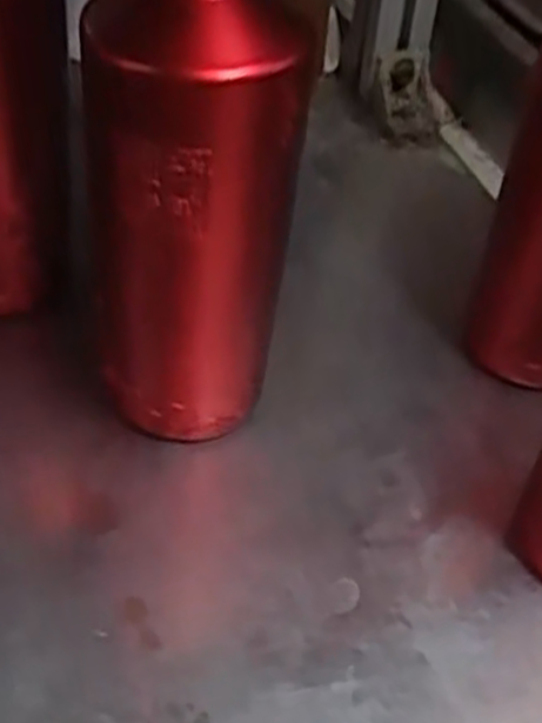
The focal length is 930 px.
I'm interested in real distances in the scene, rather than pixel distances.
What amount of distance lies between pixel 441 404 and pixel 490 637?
139mm

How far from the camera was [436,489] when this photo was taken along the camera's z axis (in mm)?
434

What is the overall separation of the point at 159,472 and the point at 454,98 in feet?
1.625

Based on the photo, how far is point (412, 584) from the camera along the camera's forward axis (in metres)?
0.391

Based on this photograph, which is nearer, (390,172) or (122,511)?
(122,511)

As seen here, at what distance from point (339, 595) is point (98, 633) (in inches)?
3.97

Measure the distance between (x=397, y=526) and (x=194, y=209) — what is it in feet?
0.544

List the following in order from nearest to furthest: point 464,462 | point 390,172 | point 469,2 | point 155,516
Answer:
1. point 155,516
2. point 464,462
3. point 390,172
4. point 469,2

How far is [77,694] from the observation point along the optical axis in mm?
334

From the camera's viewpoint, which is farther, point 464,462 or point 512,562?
point 464,462

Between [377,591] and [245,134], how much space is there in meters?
0.189

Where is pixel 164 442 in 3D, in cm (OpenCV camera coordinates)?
(-5.0, 3.8, 43.4)

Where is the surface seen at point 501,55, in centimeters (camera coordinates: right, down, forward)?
(17.9, -23.6, 78.6)

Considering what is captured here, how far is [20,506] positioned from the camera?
402mm

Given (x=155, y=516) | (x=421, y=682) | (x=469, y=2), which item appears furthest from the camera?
(x=469, y=2)

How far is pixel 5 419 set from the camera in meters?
0.449

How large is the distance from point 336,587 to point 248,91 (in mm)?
195

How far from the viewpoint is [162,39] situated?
39.2 centimetres

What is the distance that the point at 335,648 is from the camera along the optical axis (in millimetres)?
363

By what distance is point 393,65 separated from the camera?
713 millimetres

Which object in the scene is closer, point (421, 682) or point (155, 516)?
point (421, 682)

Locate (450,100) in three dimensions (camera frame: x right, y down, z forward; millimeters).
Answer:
(142, -205, 793)

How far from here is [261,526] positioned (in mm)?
396
